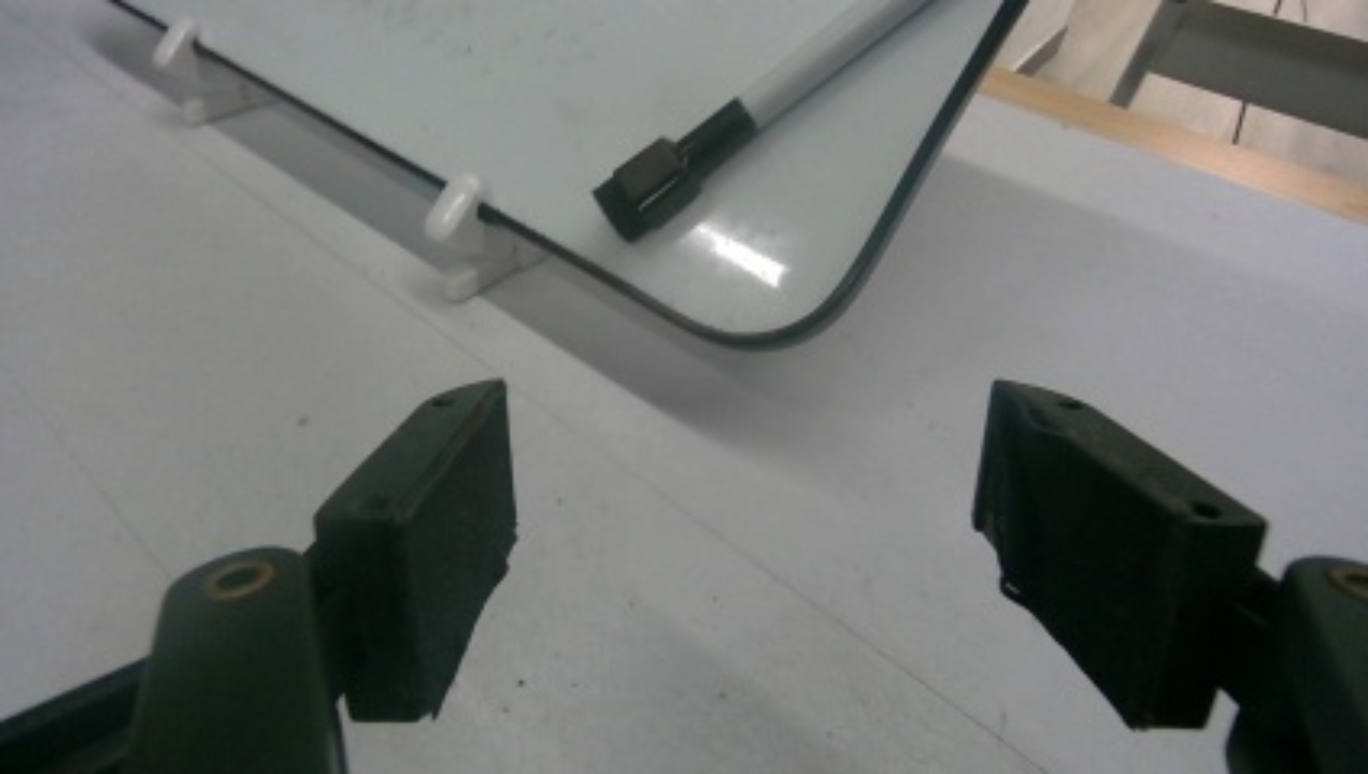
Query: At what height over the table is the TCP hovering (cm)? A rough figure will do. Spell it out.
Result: Seven centimetres.
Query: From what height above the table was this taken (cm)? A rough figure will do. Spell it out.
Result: Sixteen centimetres.
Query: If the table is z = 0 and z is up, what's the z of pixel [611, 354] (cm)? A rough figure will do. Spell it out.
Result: Zero centimetres.
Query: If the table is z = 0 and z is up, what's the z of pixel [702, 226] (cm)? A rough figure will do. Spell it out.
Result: Five centimetres.
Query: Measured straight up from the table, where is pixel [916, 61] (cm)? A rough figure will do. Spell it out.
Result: Nine centimetres.
